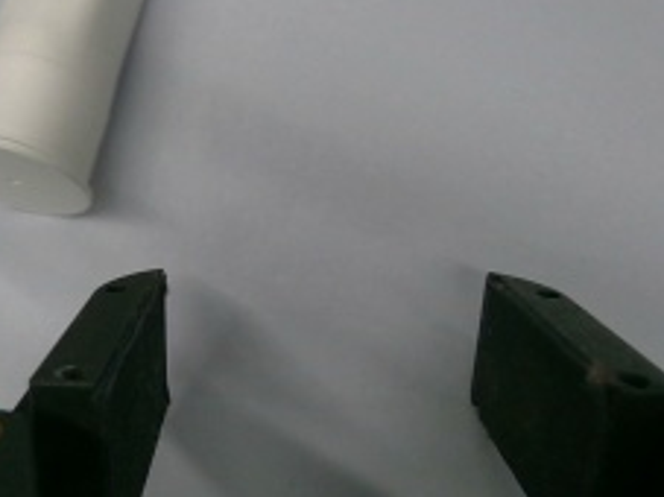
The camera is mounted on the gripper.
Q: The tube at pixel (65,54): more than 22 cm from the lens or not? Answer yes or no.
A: no
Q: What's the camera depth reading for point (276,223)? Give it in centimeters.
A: 12.1
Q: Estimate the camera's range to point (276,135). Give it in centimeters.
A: 12.6
